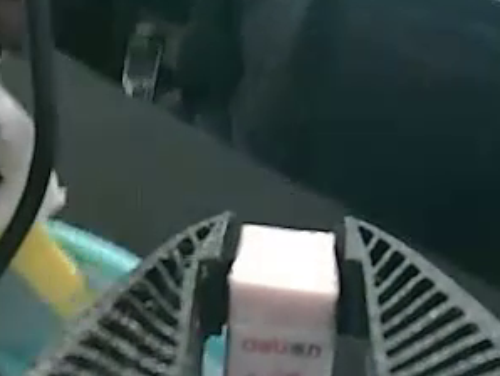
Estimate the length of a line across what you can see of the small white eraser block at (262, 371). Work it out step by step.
Actual size ≈ 1.8 cm
Endpoints: (222, 369), (330, 375)
Size in pixels = sqrt((330 - 222)^2 + (375 - 369)^2) = 108 px
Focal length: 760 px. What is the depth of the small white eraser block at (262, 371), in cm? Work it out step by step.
Depth = focal length * actual size / size in pixels = 760 * 1.8 / 108 = 12.7 cm
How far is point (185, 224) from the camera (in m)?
0.48
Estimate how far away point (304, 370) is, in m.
0.12
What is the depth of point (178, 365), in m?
0.09
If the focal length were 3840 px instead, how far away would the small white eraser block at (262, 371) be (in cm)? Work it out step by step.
Depth = focal length * actual size / size in pixels = 3840 * 1.8 / 108 = 64.0 cm
